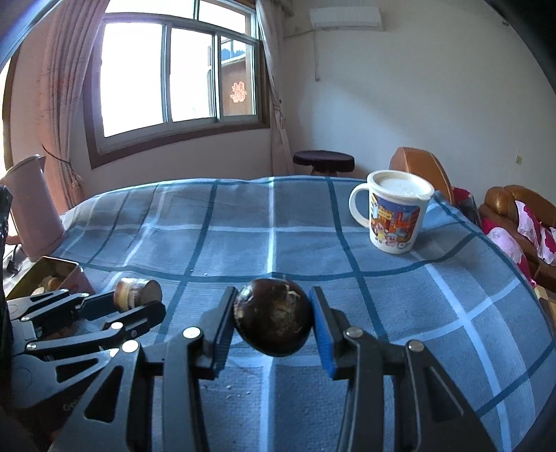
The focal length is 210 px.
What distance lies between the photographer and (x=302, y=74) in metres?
1.927

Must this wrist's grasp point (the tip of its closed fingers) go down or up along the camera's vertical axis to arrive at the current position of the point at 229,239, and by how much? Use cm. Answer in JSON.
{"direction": "up", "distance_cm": 3.4}

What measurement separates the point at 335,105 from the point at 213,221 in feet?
7.598

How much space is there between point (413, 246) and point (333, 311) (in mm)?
254

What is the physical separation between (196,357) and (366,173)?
249.7 cm

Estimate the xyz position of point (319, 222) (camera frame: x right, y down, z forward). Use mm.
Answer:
(76, -25, 330)

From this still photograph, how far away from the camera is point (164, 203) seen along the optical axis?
0.356m

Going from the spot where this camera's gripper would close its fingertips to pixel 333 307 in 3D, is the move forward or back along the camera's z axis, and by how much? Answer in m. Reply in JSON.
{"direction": "forward", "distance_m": 0.068}

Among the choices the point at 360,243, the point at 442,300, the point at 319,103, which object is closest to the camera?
the point at 442,300

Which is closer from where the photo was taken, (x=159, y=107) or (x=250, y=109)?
(x=159, y=107)

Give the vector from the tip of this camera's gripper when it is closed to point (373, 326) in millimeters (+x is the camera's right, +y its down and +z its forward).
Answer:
(95, 47, 43)

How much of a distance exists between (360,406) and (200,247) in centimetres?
28.3

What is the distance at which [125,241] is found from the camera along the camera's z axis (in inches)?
12.09

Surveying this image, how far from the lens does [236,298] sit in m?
0.107

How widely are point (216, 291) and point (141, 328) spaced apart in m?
0.114

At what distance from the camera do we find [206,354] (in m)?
0.069

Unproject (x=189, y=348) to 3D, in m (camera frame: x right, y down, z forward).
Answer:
(-0.030, 0.041, 0.068)

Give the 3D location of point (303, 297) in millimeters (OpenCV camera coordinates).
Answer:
(17, 30, 105)

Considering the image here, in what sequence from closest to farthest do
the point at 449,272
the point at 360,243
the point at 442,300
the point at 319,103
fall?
the point at 442,300
the point at 449,272
the point at 360,243
the point at 319,103

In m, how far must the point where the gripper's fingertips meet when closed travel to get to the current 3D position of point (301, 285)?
0.102

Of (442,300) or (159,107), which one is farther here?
(159,107)

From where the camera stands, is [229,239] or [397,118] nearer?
[229,239]

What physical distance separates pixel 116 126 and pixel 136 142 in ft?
0.637

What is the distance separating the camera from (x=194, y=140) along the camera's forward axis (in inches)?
55.65

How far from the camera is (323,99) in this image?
1.985m

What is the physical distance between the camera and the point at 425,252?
9.72 inches

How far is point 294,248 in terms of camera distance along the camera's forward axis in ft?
0.938
